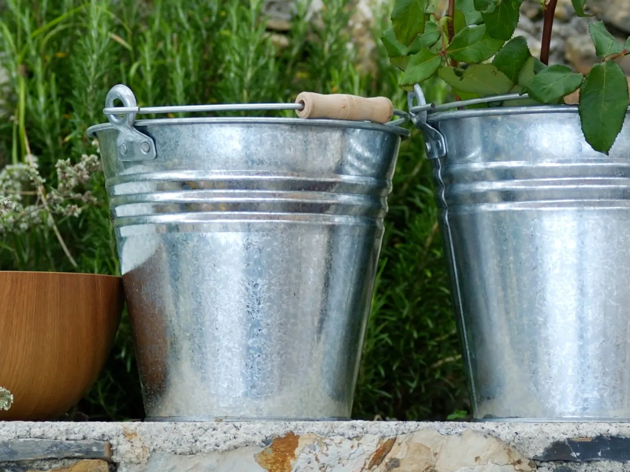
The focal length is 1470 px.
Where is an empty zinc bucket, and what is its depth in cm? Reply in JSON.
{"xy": [246, 252], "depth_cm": 119.4}
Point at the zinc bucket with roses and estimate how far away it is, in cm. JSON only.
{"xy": [563, 144], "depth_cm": 119.1}
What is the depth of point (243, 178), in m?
1.192
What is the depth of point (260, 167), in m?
1.194
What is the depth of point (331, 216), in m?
1.219
